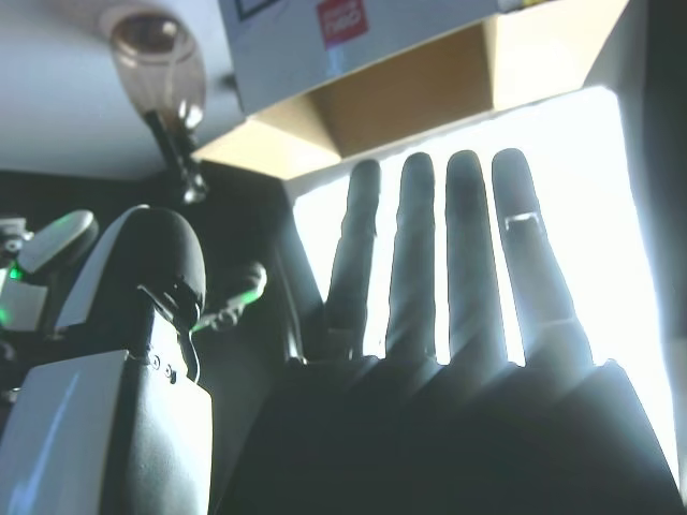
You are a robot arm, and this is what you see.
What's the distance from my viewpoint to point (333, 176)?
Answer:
68.6 centimetres
